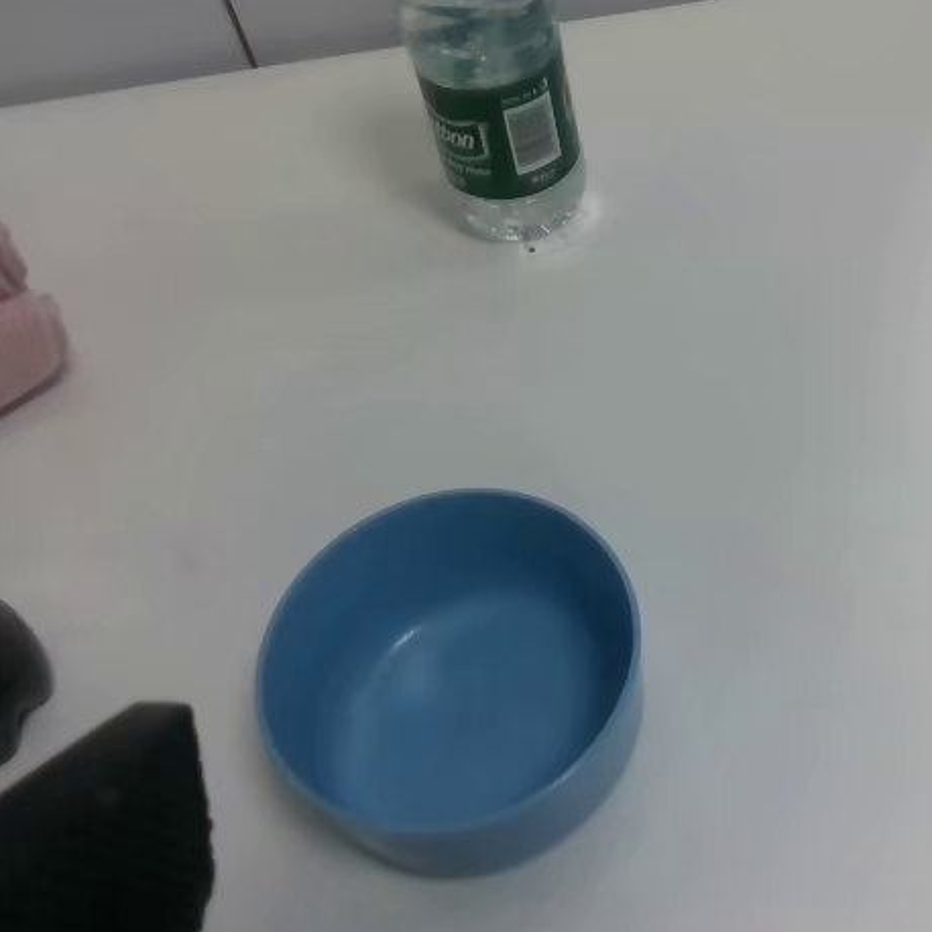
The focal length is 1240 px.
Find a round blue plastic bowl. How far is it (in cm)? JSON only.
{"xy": [450, 678], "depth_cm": 40.7}
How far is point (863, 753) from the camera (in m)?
0.385
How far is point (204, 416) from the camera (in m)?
0.496
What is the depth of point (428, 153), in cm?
58.4
